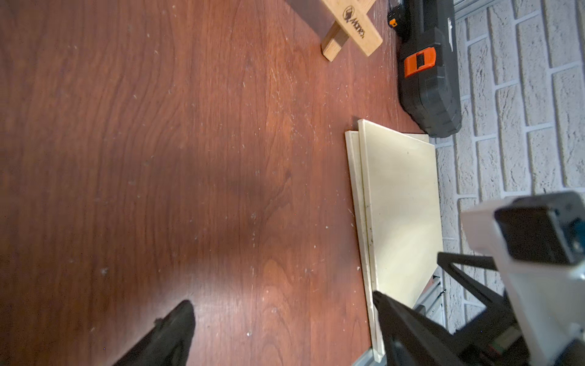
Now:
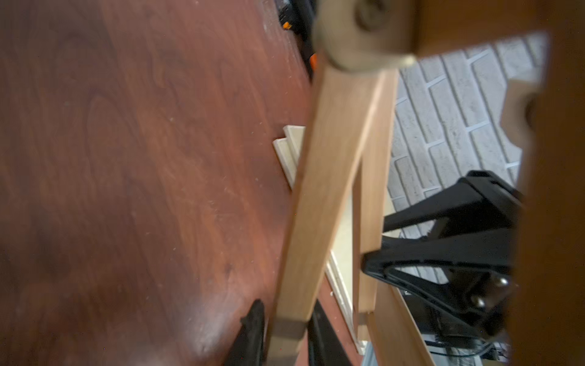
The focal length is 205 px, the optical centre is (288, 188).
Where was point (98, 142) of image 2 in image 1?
[242, 27]
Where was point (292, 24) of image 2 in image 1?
[398, 24]
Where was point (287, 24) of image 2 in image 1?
[394, 21]
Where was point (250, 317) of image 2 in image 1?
on the gripper
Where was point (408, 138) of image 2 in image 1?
[481, 181]
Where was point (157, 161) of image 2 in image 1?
[270, 64]
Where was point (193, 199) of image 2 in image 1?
[282, 106]
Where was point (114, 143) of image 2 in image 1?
[250, 34]
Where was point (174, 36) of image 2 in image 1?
out of view
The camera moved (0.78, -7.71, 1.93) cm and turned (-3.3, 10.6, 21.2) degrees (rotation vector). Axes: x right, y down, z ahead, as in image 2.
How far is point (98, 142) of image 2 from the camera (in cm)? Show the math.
Same point in image 1: (242, 27)
Lens distortion: small, but non-square pixels can throw off triangulation
Estimated depth ≈ 12.6 cm
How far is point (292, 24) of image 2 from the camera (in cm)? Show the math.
Same point in image 1: (398, 24)
Lens distortion: small, but non-square pixels can throw off triangulation
Estimated depth ≈ 40.7 cm
